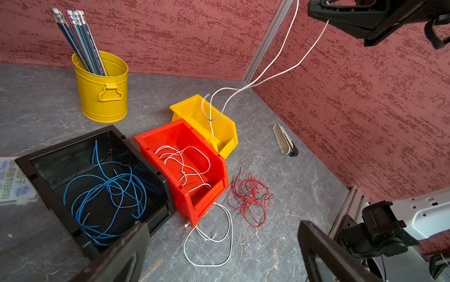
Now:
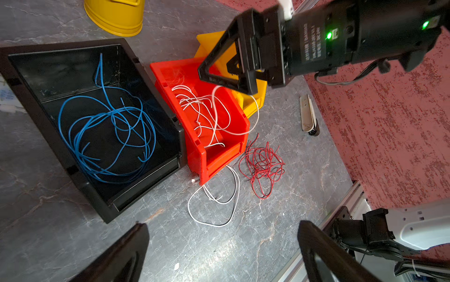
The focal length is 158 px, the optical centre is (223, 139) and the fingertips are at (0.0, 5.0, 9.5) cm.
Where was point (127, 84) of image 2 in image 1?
[118, 157]
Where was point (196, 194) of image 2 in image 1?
[191, 238]
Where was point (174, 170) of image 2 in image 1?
[165, 218]
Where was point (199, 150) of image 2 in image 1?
[182, 193]
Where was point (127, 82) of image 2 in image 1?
[118, 155]
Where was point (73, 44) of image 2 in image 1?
[74, 139]
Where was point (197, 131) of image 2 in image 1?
[183, 179]
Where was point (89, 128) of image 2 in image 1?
[89, 201]
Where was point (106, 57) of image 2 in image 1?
[100, 141]
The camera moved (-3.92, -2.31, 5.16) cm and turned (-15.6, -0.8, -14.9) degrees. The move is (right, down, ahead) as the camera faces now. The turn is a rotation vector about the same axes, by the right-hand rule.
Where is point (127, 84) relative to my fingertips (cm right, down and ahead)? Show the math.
Same point in image 1: (118, 157)
Lens distortion: small
With the camera's turn undone = (118, 157) rotated by (15.6, 0.8, 14.9) degrees = (123, 86)
Shift in x = 123 - 127 = -4 px, too small to triangulate
Estimated depth ≈ 24.6 cm
Right of the camera ≈ -15.0 cm
Down from the camera ≈ -8.1 cm
Offset = (right, down, depth) - fingertips = (-15.0, -8.1, 24.6) - (0.0, 5.0, 9.5) = (-15.0, -13.1, 15.1) cm
Between the fingers? no
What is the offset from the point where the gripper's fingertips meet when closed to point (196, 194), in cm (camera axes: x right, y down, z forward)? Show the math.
Same point in image 1: (191, 238)
Lens distortion: small, but non-square pixels can throw off triangulation
Estimated depth ≈ 27.7 cm
Right of the camera ≈ -4.7 cm
Down from the camera ≈ 9.0 cm
Offset = (right, down, depth) - fingertips = (-4.7, 9.0, 27.7) - (0.0, 5.0, 9.5) = (-4.7, 4.0, 18.2) cm
Between the fingers? no
